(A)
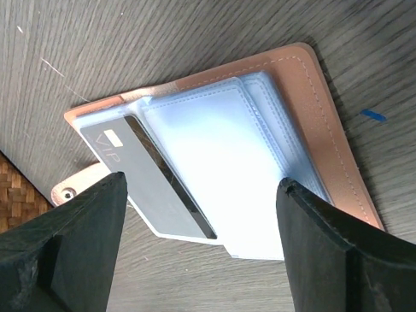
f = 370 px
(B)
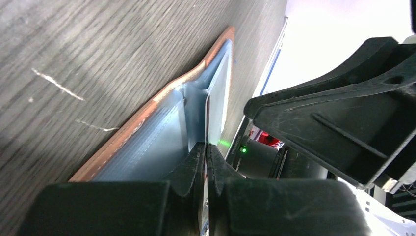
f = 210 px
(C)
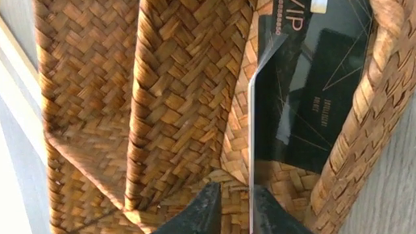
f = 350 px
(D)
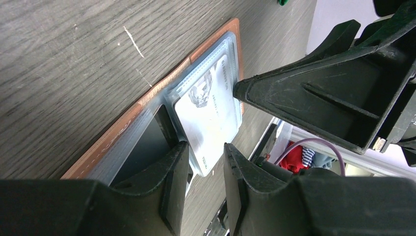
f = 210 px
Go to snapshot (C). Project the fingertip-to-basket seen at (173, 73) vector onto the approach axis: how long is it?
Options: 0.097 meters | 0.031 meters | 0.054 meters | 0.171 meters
0.054 meters
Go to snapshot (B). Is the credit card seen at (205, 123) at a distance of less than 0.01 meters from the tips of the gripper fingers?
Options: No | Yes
No
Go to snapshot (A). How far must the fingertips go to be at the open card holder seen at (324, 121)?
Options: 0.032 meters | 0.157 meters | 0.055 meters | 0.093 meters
0.055 meters
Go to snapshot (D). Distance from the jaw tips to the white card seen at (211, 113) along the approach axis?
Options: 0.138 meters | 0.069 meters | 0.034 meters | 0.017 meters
0.017 meters
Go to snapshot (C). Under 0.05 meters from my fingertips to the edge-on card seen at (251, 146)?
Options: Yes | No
No
